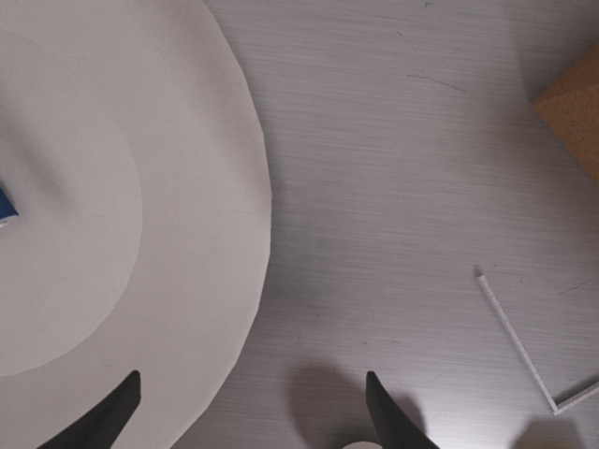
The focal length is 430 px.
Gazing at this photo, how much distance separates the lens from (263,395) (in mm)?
194

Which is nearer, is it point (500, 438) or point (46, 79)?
point (46, 79)

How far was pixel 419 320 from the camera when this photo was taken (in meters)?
0.193

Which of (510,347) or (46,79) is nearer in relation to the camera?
(46,79)

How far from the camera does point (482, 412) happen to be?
0.652 ft

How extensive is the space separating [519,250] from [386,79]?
0.309 feet

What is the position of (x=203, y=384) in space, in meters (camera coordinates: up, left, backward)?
(-0.062, 0.037, -0.169)

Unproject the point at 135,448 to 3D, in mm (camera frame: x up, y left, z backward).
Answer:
(-89, 65, -172)

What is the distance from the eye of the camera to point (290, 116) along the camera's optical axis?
18.1cm

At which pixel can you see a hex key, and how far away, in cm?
[527,358], 19.3 cm

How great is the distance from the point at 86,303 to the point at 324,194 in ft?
0.362

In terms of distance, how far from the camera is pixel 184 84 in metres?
0.162

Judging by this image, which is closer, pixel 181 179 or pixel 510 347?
pixel 181 179

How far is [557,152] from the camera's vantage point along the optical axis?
18.6cm

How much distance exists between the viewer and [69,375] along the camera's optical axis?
18.3cm

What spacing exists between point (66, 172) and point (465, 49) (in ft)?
0.562

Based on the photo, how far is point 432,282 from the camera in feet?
0.626

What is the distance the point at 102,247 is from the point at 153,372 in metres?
0.055
